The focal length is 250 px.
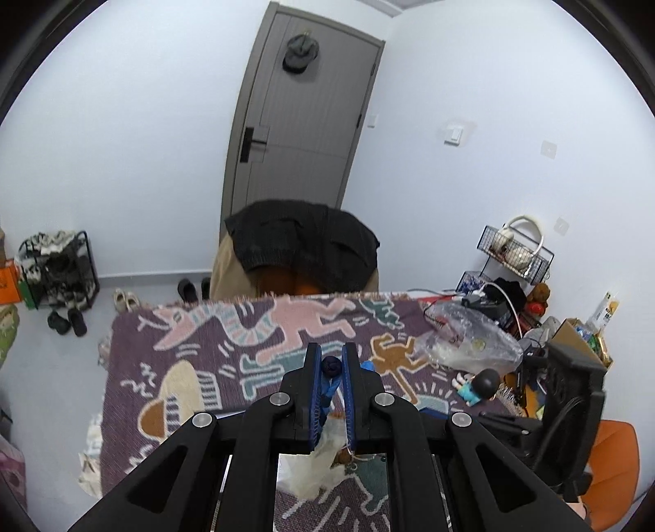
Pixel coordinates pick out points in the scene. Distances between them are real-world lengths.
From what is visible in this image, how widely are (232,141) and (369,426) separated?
1.649 meters

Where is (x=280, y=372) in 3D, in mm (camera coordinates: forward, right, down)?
(428, -89, 157)

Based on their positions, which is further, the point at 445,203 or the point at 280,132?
the point at 280,132

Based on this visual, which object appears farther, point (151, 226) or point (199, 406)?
point (151, 226)

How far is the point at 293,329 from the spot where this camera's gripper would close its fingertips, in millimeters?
411

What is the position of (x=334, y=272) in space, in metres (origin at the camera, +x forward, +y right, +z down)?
(0.752, 0.014, -0.037)

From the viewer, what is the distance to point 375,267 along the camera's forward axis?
0.824 meters

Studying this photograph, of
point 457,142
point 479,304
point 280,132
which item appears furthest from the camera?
point 280,132

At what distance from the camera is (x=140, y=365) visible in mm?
337

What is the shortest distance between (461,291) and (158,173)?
68.27 inches

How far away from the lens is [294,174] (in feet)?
5.282

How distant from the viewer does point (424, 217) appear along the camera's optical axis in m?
1.188

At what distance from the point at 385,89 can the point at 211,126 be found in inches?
45.46

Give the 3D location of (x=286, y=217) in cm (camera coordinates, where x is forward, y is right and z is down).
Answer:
(71.7, -12.8, -19.9)

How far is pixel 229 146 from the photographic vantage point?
1.300 m

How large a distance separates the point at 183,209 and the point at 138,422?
1496 millimetres

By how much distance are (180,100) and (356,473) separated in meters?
1.776

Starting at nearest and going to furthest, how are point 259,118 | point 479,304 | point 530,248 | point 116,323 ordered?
point 116,323 → point 479,304 → point 530,248 → point 259,118

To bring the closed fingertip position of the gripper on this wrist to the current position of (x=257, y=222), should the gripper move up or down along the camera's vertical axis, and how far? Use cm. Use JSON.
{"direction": "up", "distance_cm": 21.3}

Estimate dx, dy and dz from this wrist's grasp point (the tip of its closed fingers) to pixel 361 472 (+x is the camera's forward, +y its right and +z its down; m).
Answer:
(0.164, 0.047, 0.243)

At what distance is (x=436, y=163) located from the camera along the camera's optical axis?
3.516 feet

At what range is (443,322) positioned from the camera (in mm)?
571

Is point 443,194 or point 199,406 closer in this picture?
point 199,406

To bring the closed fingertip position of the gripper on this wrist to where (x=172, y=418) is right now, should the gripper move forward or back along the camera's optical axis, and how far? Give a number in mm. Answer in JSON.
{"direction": "forward", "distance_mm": 157}

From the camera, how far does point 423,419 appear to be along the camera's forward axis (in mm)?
71

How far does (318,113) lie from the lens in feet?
4.603

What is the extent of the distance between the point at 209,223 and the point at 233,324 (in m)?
1.315
